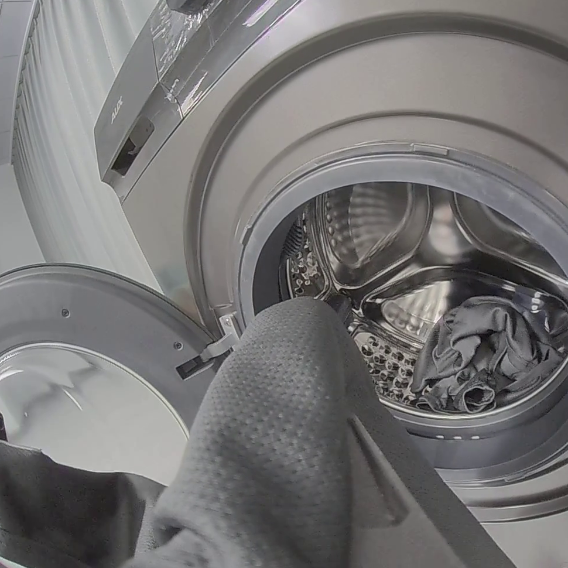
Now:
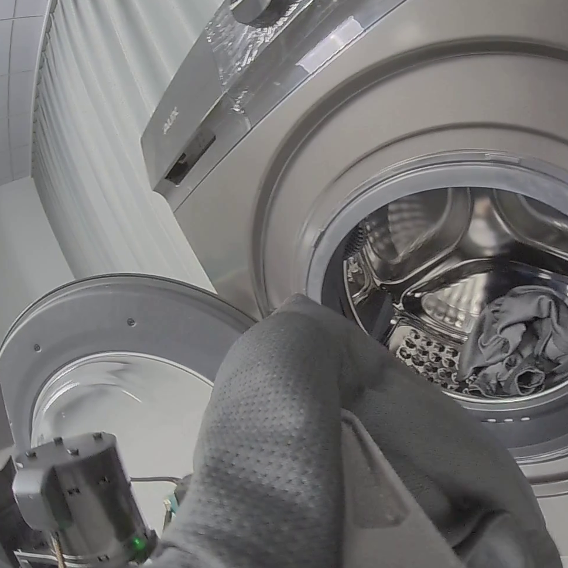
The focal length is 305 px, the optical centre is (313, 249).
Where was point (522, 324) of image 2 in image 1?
[476, 337]
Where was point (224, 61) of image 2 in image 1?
[161, 49]
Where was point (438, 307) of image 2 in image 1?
[399, 315]
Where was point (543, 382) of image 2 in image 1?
[493, 400]
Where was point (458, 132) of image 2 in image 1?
[383, 120]
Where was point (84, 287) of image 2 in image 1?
[24, 275]
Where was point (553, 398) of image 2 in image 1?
[504, 417]
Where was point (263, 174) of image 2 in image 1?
[195, 166]
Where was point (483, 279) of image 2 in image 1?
[446, 287]
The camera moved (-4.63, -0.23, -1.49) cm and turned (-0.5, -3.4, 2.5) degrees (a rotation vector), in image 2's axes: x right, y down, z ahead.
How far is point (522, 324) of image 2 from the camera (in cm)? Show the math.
Match in image 1: (476, 337)
Lens distortion: too large to triangulate
Estimated depth ≈ 33.1 cm
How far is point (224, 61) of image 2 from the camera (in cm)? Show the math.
Match in image 1: (161, 49)
Lens distortion: too large to triangulate
Estimated depth ≈ 24.0 cm
